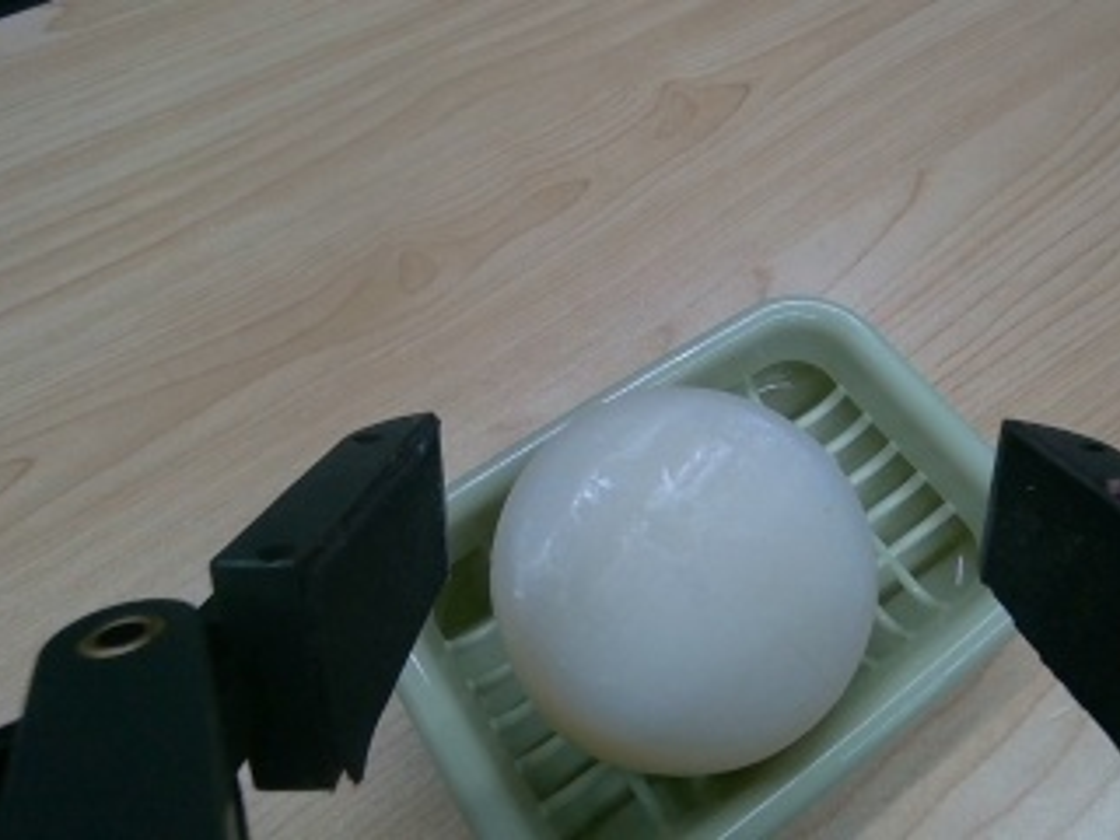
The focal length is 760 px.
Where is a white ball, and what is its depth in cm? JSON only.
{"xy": [684, 568], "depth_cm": 12.0}
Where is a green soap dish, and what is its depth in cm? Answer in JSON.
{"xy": [796, 355], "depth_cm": 17.6}
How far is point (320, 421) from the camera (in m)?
0.192
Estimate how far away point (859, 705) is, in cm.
13.5
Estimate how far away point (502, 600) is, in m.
0.126
